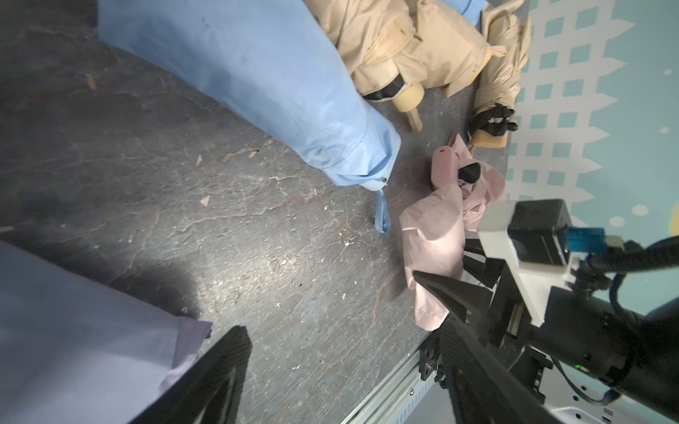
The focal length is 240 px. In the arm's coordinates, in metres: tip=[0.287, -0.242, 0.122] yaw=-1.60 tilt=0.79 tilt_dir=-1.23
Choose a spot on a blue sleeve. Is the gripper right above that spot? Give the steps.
Blue sleeve: pixel (238, 73)
Where the gripper would land: (241, 257)
Offset right in the picture ≈ -0.007 m
Offset up in the picture ≈ 0.104 m
Picture right, in the arm's axes = (cos(yaw), sin(yaw)) = (cos(-1.60), sin(-1.60)) = (-0.029, -1.000)
Picture up, in the arm's axes = (-sin(yaw), cos(yaw)) = (1.000, -0.029)
Move = offset right × picture right + offset up × picture up = -0.007 × (-0.029, -1.000) + 0.104 × (1.000, -0.029) = (0.104, 0.004) m
Goal = tip + move = (0.287, -0.242) + (0.104, 0.004) = (0.391, -0.238) m
Length of the move = √(0.104² + 0.004²) = 0.104 m
Lined up (within 0.02 m)? 0.104 ≥ 0.02, so no
